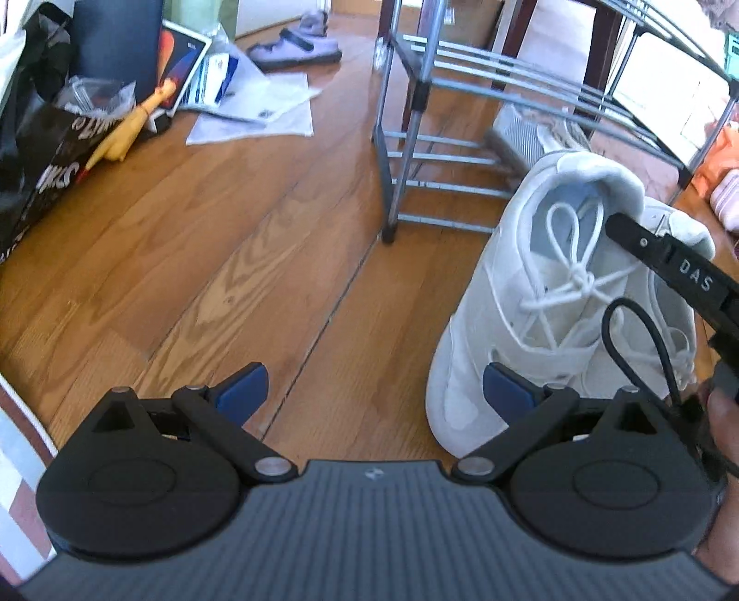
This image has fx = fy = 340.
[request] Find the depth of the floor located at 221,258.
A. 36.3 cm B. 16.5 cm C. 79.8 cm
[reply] A
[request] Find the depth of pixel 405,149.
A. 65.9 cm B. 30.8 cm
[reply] B
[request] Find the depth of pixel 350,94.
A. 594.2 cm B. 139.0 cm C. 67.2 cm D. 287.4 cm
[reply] C
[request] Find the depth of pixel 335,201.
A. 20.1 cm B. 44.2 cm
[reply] B
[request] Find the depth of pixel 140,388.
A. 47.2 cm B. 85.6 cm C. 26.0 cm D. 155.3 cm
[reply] C
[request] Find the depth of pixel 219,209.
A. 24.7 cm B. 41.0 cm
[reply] B
